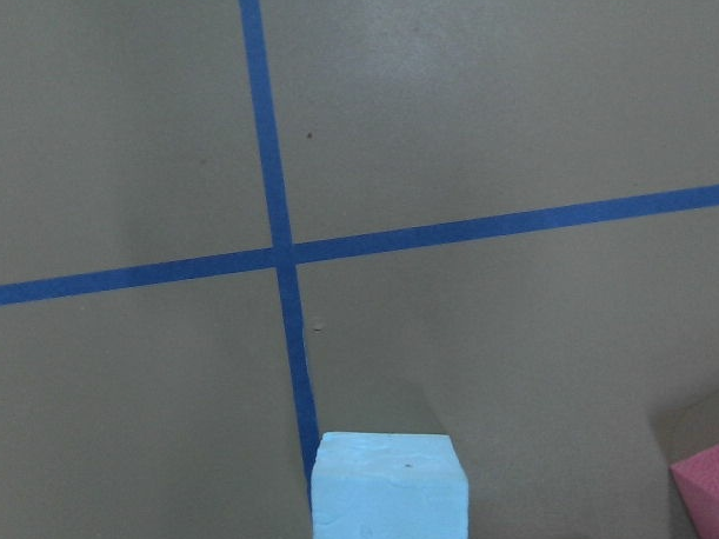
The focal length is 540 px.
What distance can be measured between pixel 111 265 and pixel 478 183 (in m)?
0.187

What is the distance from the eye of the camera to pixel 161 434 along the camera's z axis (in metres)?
0.273

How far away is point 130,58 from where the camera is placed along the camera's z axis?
0.894 feet

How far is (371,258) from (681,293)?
5.98 inches

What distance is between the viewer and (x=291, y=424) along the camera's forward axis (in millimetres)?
270

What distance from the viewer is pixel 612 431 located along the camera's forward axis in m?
0.263

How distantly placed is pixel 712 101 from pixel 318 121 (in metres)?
0.192

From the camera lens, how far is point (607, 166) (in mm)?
263

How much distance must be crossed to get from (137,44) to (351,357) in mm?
190

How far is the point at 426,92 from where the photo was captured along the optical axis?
26.6 cm

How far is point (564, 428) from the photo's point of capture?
26.4 centimetres

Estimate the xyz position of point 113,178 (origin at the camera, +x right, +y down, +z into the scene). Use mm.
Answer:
(-123, -46, 273)

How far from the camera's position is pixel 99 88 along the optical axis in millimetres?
273

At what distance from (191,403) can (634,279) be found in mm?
227

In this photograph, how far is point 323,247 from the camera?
269 mm

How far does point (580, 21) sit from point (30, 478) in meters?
0.357

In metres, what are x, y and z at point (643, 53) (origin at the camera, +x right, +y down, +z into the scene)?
(0.138, -0.105, 0.261)

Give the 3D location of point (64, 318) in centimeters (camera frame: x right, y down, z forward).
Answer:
(-14.9, 2.5, 27.5)
